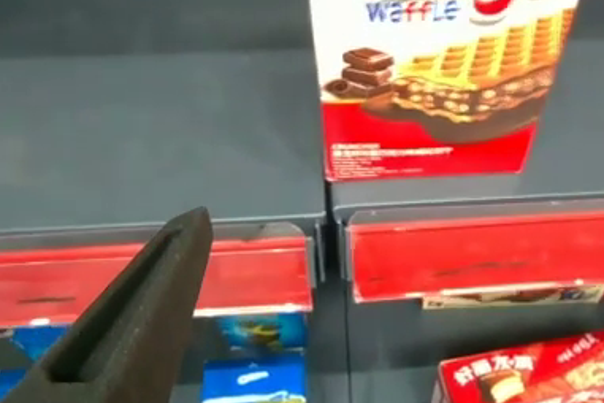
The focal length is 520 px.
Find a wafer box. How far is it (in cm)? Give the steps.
Position in the image: (436, 61)
Edges: (317, 69), (557, 69)
Apparent size = 557 - 317 = 240 px
Real size ≈ 9.5 cm
Distance from the camera = focal length * real size / apparent size = 520 * 9.5 / 240 = 20.6 cm
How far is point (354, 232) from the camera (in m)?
0.237
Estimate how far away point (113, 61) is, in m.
0.310
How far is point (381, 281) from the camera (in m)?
0.248
